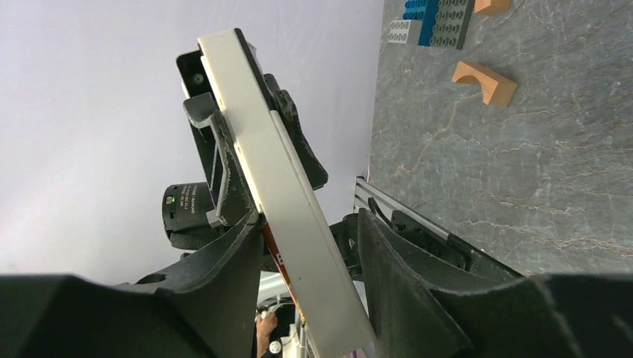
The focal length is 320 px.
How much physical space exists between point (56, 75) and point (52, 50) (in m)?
0.04

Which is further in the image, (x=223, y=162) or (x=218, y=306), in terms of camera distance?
(x=223, y=162)

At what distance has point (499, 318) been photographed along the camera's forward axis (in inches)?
1.64

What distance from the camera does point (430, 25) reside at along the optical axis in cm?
45.6

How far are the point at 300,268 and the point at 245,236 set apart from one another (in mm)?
24

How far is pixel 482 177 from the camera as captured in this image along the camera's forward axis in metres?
0.38

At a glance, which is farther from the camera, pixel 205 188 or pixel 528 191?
pixel 528 191

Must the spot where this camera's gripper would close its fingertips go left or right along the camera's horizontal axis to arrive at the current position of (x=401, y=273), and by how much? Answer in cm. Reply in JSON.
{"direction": "right", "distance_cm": 2.2}

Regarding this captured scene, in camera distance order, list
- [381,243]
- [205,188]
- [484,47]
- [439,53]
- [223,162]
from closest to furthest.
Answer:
[381,243] → [223,162] → [205,188] → [484,47] → [439,53]

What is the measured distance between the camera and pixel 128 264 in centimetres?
70.9

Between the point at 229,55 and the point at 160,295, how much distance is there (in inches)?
5.05

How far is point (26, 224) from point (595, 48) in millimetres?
926

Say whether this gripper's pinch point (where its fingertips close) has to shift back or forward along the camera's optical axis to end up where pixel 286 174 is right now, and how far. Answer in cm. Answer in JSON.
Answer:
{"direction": "back", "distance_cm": 2.1}

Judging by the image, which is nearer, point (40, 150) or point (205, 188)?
point (205, 188)

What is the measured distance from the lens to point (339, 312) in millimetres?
110

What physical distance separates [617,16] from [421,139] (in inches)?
10.82

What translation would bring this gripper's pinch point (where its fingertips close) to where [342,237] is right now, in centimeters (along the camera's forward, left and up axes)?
(28.6, -3.8, -6.1)

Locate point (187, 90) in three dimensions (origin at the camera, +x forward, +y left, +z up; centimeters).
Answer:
(25.9, 10.2, 7.2)

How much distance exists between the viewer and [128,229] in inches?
27.21

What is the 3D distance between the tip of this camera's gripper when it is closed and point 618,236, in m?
0.25

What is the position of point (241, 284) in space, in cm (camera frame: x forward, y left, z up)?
(9.7, 2.2, -3.2)

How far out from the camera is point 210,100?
0.23m

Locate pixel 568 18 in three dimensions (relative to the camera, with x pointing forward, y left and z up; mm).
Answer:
(279, -221, 141)

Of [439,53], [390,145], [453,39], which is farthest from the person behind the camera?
[390,145]

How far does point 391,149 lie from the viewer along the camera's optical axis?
0.61 metres

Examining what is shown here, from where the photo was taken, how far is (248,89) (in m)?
0.14
